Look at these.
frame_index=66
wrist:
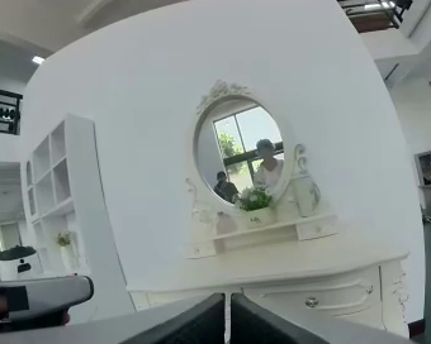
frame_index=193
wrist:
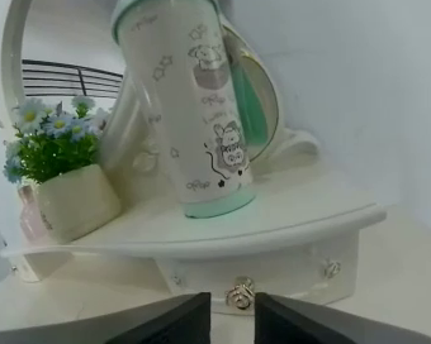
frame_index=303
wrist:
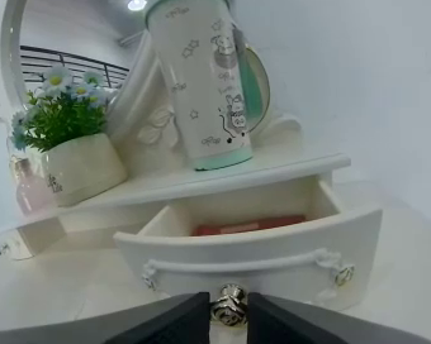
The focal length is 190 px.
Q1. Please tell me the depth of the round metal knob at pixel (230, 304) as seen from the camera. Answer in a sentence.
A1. The camera's distance to the round metal knob at pixel (230, 304) comes out to 92 mm.

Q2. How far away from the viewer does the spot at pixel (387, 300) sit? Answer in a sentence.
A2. From the lens, the spot at pixel (387, 300) is about 97 mm away.

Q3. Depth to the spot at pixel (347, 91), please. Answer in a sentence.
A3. The spot at pixel (347, 91) sits 237 mm from the camera.

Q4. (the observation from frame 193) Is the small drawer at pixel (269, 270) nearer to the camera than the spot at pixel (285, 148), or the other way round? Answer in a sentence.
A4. Between the small drawer at pixel (269, 270) and the spot at pixel (285, 148), the nearer to the camera turns out to be the small drawer at pixel (269, 270).

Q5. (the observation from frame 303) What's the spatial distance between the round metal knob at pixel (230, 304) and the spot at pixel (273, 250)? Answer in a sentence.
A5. The estimated distance from the spot at pixel (273, 250) to the round metal knob at pixel (230, 304) is 39 mm.

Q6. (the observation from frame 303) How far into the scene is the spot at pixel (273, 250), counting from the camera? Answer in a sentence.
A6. The spot at pixel (273, 250) appears at a camera distance of 96 mm.

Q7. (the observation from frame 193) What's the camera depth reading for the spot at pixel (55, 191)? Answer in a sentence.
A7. The camera is separated from the spot at pixel (55, 191) by 186 mm.

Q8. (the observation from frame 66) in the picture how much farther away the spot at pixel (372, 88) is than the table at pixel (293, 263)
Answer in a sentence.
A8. Seen from the camera, the spot at pixel (372, 88) lies further off than the table at pixel (293, 263) by about 236 mm.

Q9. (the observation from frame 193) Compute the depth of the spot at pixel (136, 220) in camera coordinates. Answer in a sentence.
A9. The spot at pixel (136, 220) lies at roughly 196 mm from the camera.

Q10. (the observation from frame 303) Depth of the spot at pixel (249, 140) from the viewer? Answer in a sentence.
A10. The spot at pixel (249, 140) appears at a camera distance of 192 mm.

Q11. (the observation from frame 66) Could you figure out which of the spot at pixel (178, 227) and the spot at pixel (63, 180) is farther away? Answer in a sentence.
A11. Of the spot at pixel (178, 227) and the spot at pixel (63, 180), the one with the larger depth is the spot at pixel (63, 180).

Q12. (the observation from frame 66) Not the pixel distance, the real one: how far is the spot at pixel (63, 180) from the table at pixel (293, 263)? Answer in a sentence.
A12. The 3D distance between the spot at pixel (63, 180) and the table at pixel (293, 263) comes to 1656 mm.

